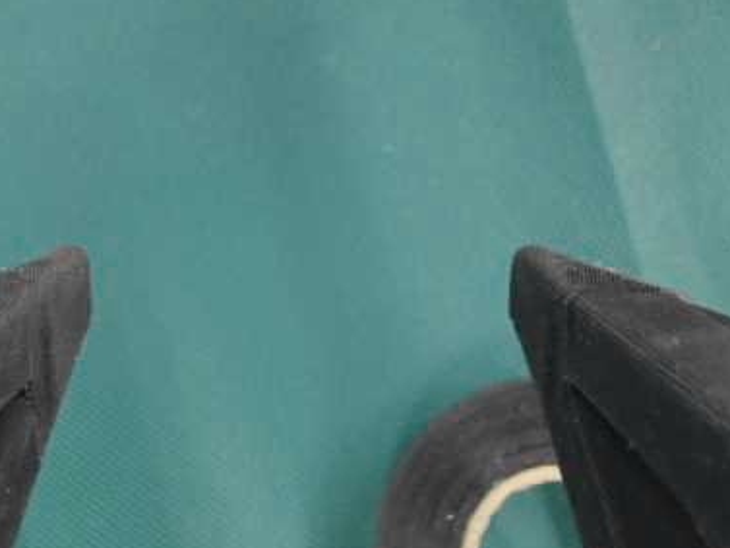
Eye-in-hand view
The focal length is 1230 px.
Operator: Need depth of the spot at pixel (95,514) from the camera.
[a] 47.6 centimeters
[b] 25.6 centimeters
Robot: [b]
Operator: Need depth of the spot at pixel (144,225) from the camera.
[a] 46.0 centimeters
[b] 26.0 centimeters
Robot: [b]
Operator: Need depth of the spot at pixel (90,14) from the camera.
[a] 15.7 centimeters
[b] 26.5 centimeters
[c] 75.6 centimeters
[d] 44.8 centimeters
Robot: [b]
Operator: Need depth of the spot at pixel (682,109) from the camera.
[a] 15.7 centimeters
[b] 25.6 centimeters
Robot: [b]
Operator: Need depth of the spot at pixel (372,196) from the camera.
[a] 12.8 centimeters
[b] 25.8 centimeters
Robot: [b]
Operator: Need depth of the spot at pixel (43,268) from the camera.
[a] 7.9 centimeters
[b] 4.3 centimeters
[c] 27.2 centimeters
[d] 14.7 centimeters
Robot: [d]
